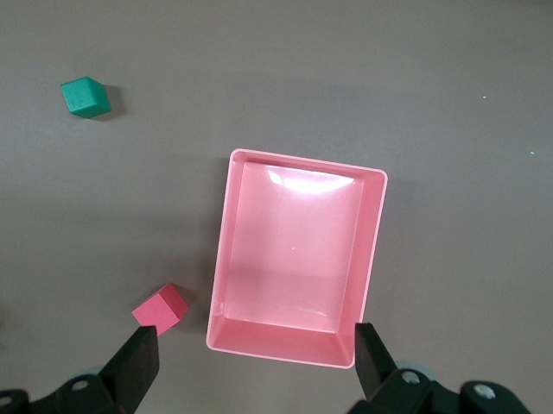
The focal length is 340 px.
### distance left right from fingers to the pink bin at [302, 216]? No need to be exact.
59 mm to the right

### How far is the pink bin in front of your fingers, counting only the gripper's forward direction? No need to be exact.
about 445 mm

